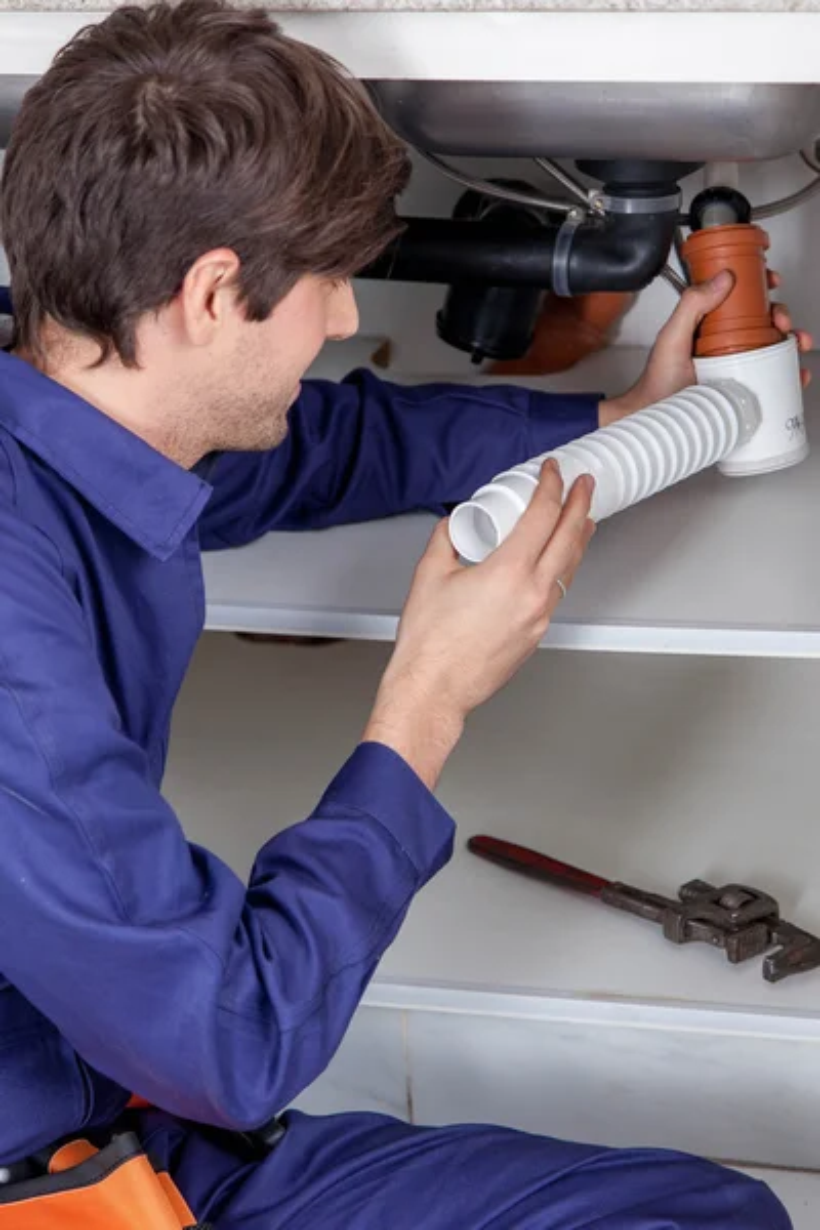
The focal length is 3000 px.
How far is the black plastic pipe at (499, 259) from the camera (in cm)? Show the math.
Edges: (378, 257), (670, 253)
Physical size ~ 21.3 cm
Size in the image = sqrt((670 - 378)**2 + (257 - 253)**2) = 292 px
Depth = focal length * physical size / size in the image = 3000 * 21.3 / 292 = 218.8 cm
